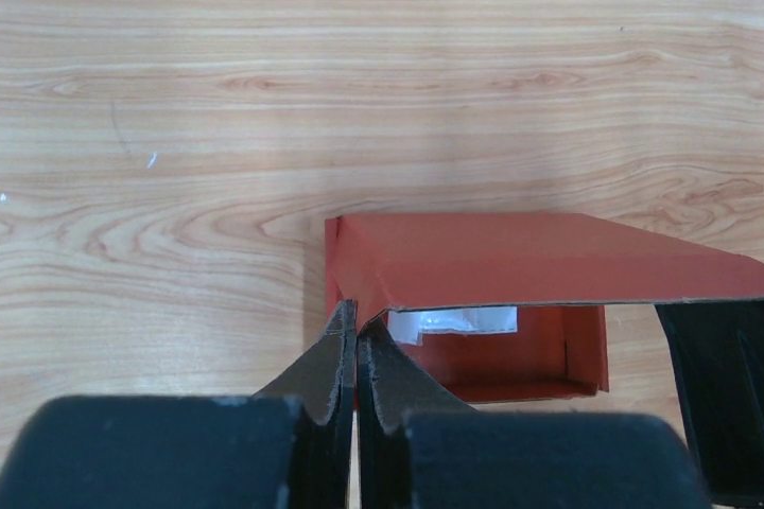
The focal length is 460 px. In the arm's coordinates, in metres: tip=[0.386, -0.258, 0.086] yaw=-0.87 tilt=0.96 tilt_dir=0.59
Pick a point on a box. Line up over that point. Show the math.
Box: pixel (518, 260)
Where the gripper would land: (331, 303)
Offset right in the picture ≈ 0.044 m
Offset up in the picture ≈ 0.017 m
Picture right, in the arm's axes = (cos(yaw), sin(yaw)) = (cos(-0.87), sin(-0.87)) = (0.645, -0.764)
Picture up, in the arm's axes = (-sin(yaw), cos(yaw)) = (0.764, 0.645)
Move = offset right · picture right + offset up · picture up = 0.044 · (0.645, -0.764) + 0.017 · (0.764, 0.645) = (0.041, -0.023) m
New position = tip + move = (0.386, -0.258) + (0.041, -0.023) = (0.427, -0.281) m
Length of the move = √(0.041² + (-0.023)²) = 0.047 m
Lined up before the move (within 0.02 m)? 0.047 ≥ 0.02, so no
